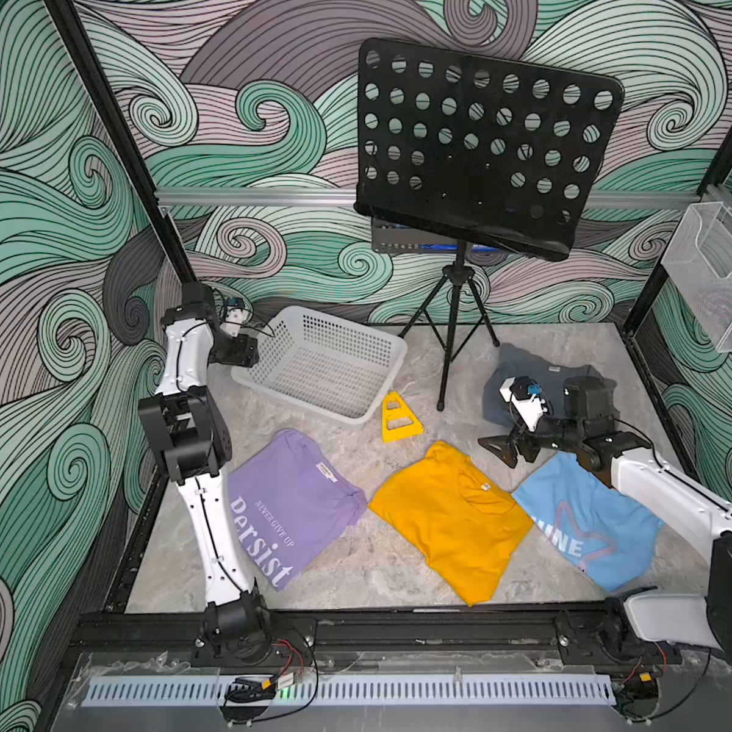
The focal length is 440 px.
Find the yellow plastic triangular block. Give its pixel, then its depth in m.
(399, 423), 1.026 m
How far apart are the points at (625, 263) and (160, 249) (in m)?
1.134
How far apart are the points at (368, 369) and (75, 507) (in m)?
0.639
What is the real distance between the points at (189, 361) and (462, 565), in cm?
59.3
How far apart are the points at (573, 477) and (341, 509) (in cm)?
48.6
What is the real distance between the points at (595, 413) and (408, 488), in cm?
42.0
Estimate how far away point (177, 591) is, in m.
0.806
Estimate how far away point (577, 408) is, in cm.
69.8
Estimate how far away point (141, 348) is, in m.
0.958
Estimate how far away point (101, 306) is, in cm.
82.9
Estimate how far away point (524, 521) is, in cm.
87.9
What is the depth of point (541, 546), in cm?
85.6
